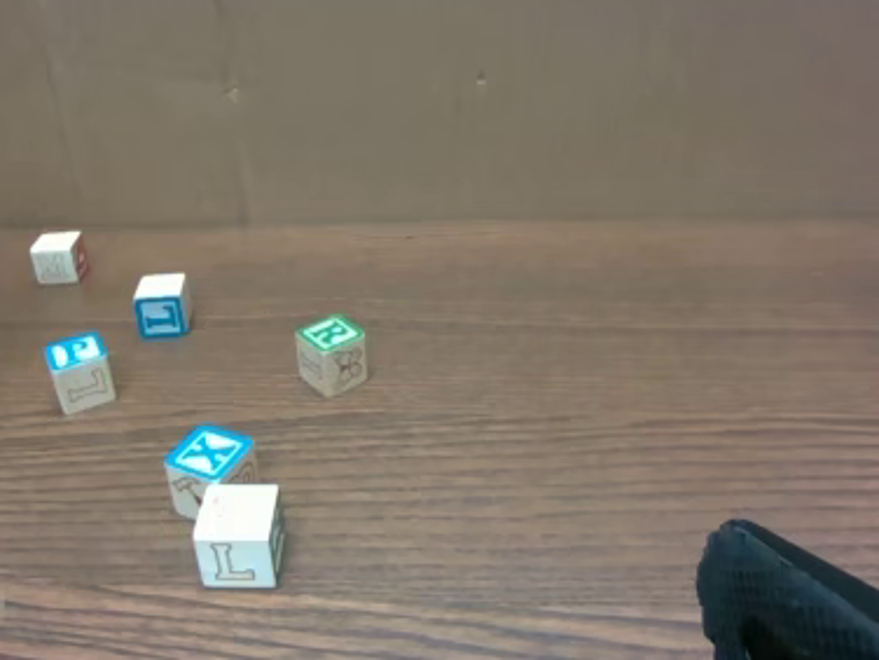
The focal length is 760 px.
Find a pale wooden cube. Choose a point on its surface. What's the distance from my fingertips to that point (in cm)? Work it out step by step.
Where the fingertips would meet: pixel (337, 556), depth ≈ 9.5 cm
Pale wooden cube: pixel (239, 525), depth ≈ 29.9 cm
Ahead = object depth − fingertip depth = 29.9 − 9.5 = 20.4 cm
Right of the fingertips ≈ -3.9 cm
Down from the fingertips ≈ 6.3 cm
Total distance = √(ahead² + right² + down²) = √(20.4² + (-3.9)² + 6.3²) = 21.7 cm
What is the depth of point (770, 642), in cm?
8.3
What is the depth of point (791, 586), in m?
0.08
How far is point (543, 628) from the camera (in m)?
0.28
